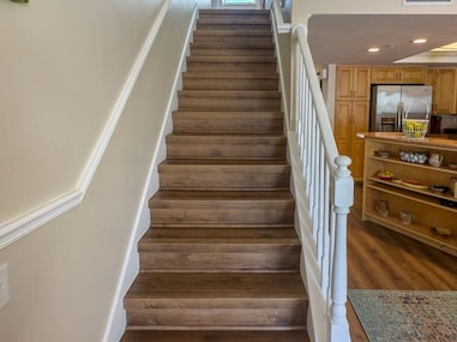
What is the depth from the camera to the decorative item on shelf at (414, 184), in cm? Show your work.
Edges: (395, 181), (428, 187)
True span across the view ≈ 35.5 cm
Apparent span = √((428 - 395)² + (187 - 181)²) = 34 px
Focal length ≈ 330 px
Depth = focal length × true span / apparent span = 330 × 35.5 / 34 = 344.6 cm
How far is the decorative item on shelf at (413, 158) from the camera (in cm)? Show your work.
Edges: (399, 156), (428, 158)
True span across the view ≈ 30.1 cm
Apparent span = √((428 - 399)² + (158 - 156)²) = 29 px
Depth = focal length × true span / apparent span = 330 × 30.1 / 29 = 342.5 cm
